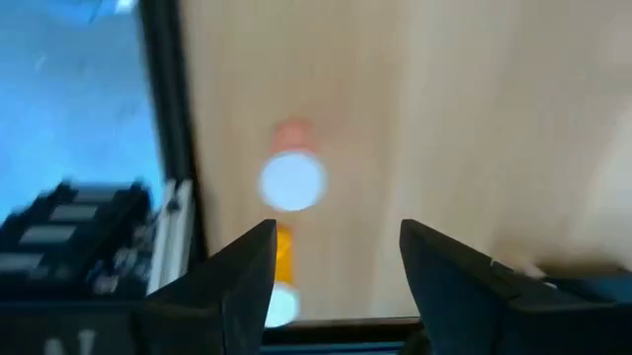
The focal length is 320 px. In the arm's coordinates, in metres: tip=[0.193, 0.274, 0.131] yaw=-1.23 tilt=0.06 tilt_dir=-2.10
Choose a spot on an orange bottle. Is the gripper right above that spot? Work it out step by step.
Orange bottle: at (291, 177)
Going straight down, the gripper lands at: (326, 148)
Gap right in the image: about -0.019 m
Gap up in the image: about 0.008 m, ignoring height (the point only appears below the landing spot because of the viewpoint)
Image right, in the arm's axes = (cos(yaw), sin(yaw)) = (cos(-1.23), sin(-1.23)) = (0.334, -0.942)
Image up, in the arm's axes = (-sin(yaw), cos(yaw)) = (0.942, 0.334)
Move = gap right * image right + gap up * image up = -0.019 * (0.334, -0.942) + 0.008 * (0.942, 0.334) = (0.001, 0.021) m
New position = tip + move = (0.193, 0.274) + (0.001, 0.021) = (0.194, 0.295) m
Length of the move = sqrt(0.001^2 + 0.021^2) = 0.021 m
Lined up (within 0.02 m)? 0.021 >= 0.02, so no
